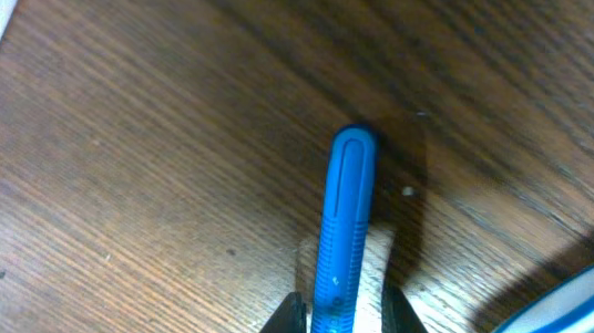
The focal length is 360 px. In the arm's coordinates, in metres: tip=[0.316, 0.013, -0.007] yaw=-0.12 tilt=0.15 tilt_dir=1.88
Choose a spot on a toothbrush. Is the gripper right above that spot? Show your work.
Toothbrush: pixel (352, 155)
Spot straight below the gripper: (328, 311)
Gap right in the picture ≈ 0.005 m
Gap up in the picture ≈ 0.043 m
Picture right, in the arm's axes = (cos(yaw), sin(yaw)) = (cos(-0.12), sin(-0.12)) = (0.993, -0.120)
Picture up, in the arm's axes = (-sin(yaw), cos(yaw)) = (0.120, 0.993)
Move = gap right × picture right + gap up × picture up = 0.005 × (0.993, -0.120) + 0.043 × (0.120, 0.993) = (0.010, 0.042) m
New position = tip + move = (0.316, 0.013) + (0.010, 0.042) = (0.326, 0.055) m
Length of the move = √(0.010² + 0.042²) = 0.043 m
Lined up (within 0.02 m)? 0.043 ≥ 0.02, so no
